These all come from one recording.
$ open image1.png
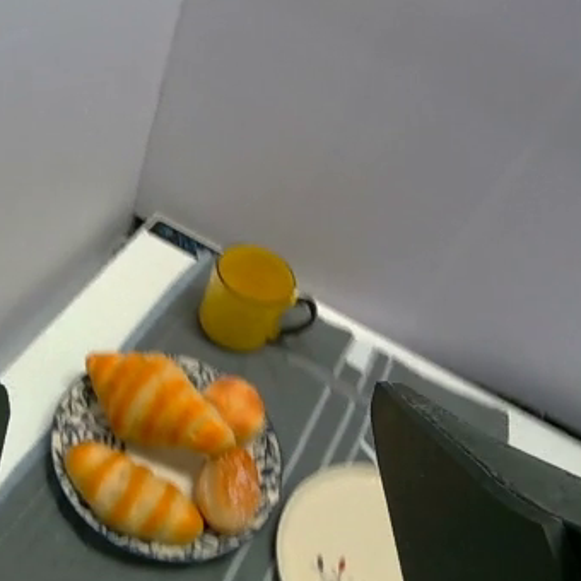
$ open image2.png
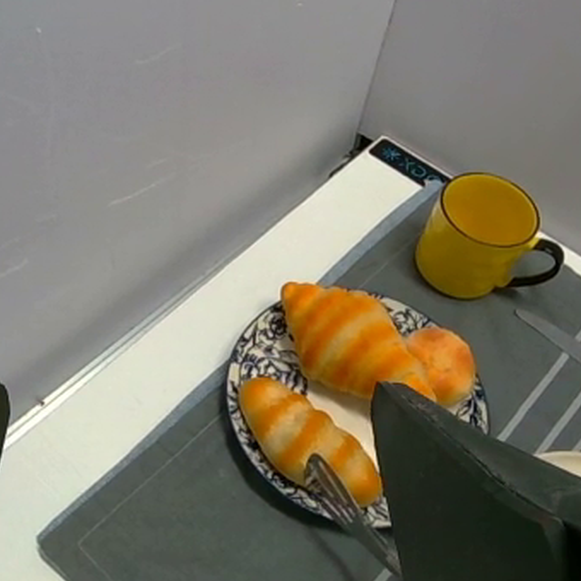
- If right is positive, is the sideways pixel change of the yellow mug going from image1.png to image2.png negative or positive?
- positive
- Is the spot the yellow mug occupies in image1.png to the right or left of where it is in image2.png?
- left
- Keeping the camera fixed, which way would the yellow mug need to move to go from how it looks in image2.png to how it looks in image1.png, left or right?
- left
